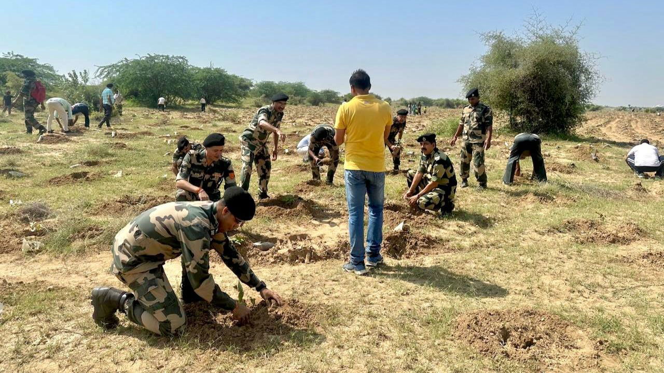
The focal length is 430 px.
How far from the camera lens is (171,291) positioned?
2.94 m

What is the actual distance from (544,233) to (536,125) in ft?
38.5

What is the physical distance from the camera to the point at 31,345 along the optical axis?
2830 millimetres

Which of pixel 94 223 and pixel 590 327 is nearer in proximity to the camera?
pixel 590 327

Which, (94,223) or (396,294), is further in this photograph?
(94,223)

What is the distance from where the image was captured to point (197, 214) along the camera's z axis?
2.67m

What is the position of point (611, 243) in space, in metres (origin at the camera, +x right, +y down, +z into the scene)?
(3.21, 0.65, 4.92)

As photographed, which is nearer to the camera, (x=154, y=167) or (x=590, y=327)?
(x=590, y=327)

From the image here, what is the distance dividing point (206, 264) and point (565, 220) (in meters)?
4.76

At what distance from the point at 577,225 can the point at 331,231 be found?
123 inches

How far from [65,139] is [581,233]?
12063 mm

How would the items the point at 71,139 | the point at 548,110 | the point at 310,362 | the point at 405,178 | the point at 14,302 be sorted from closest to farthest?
the point at 310,362, the point at 14,302, the point at 405,178, the point at 71,139, the point at 548,110

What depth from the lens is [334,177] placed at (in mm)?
8438

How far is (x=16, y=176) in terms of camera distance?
7.55m

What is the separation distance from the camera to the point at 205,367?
2619 mm

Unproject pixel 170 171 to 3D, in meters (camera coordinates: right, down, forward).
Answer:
(-3.23, -0.31, 8.60)

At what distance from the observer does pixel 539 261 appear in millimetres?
4395

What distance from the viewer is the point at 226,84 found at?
122ft

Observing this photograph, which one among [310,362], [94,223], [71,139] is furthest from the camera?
[71,139]

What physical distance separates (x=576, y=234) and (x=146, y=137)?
11981 millimetres

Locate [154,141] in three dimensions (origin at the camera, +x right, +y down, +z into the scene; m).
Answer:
(-5.09, -1.29, 12.31)

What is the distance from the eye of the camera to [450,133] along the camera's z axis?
1509cm

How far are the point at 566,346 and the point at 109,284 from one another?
12.1 ft
